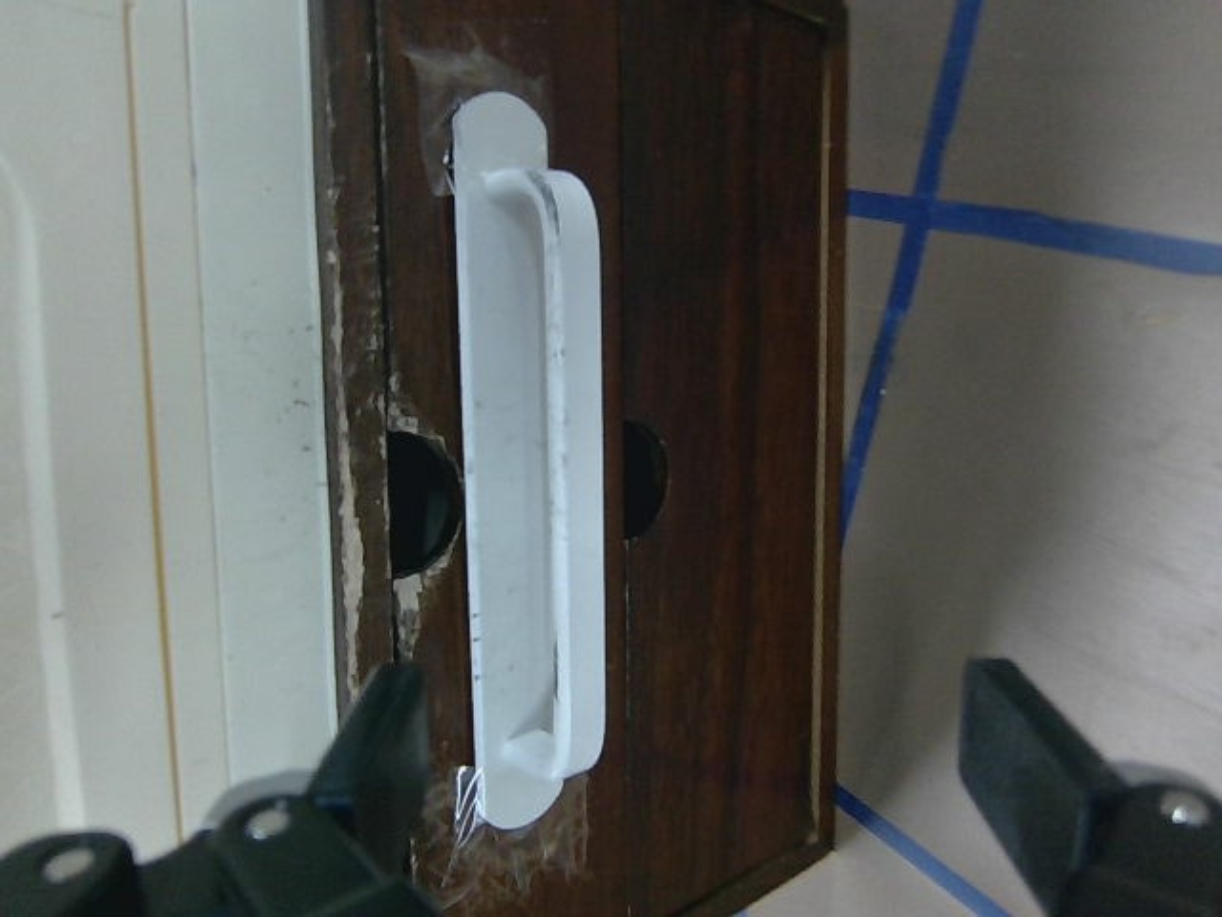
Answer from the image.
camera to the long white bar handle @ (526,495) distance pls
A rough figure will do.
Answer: The depth is 25cm.
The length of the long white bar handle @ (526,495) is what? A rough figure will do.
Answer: Maybe 21cm.
